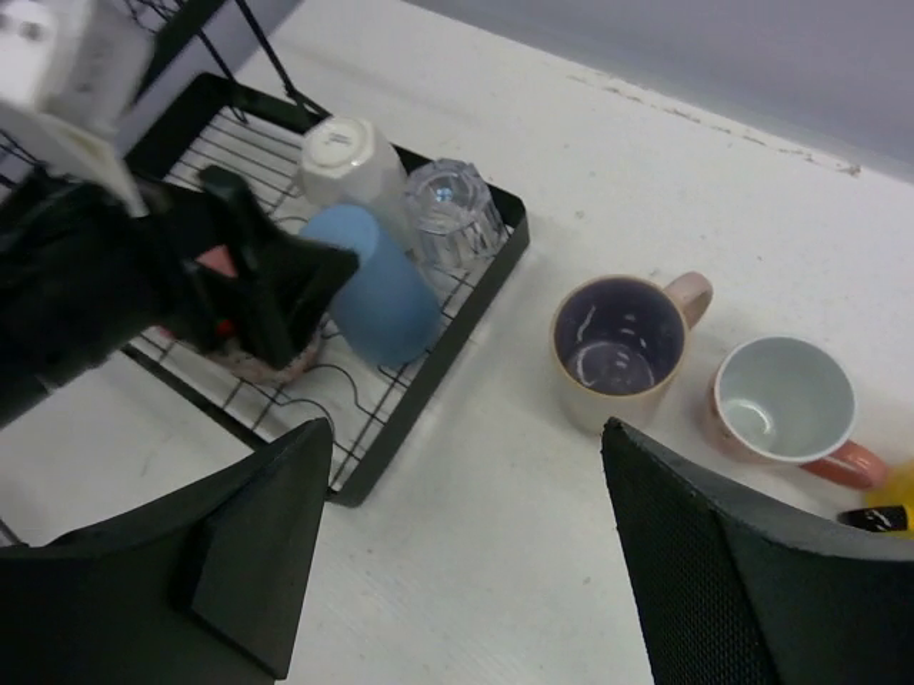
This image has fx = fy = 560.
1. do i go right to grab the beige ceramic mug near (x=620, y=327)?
yes
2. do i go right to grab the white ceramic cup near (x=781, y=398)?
yes
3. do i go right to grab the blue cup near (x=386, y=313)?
no
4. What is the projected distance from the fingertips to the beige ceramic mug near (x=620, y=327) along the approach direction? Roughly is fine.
about 18 centimetres
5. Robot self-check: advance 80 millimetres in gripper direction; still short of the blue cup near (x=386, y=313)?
yes
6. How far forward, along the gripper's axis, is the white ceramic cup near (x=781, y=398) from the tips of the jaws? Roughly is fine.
about 14 centimetres
